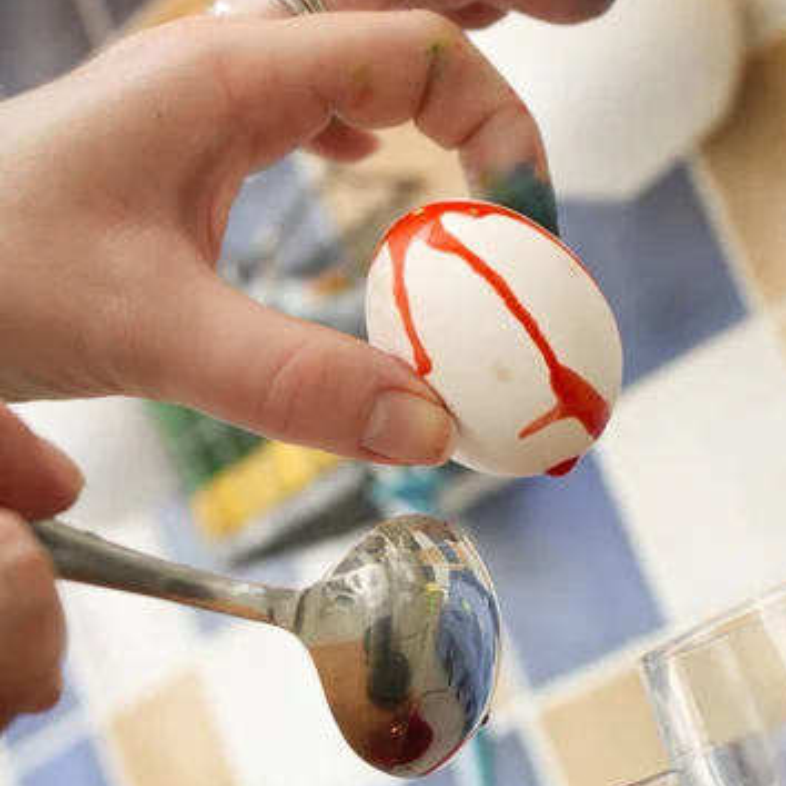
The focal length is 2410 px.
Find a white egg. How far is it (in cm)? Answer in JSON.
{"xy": [498, 334], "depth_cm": 47.2}
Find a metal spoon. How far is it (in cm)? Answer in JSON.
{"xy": [354, 631], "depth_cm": 45.8}
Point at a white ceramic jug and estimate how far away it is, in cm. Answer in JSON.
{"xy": [629, 49], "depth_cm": 79.8}
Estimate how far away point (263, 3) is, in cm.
52.6
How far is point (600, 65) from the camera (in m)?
0.80
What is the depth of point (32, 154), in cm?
46.4
